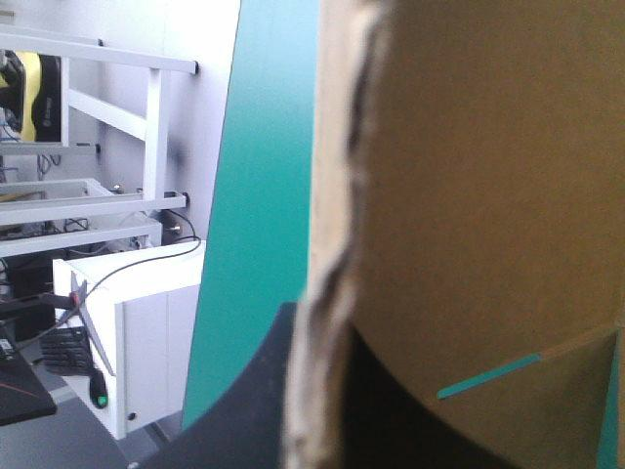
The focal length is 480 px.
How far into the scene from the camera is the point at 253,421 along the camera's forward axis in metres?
0.069

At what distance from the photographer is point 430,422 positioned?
0.070 m

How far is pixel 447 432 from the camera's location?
65mm

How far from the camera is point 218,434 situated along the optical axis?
66 mm

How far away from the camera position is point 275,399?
0.076 metres

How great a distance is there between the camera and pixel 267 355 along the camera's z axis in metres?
0.091

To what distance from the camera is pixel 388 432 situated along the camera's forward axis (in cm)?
6.6

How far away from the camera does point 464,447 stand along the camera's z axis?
6.3 centimetres
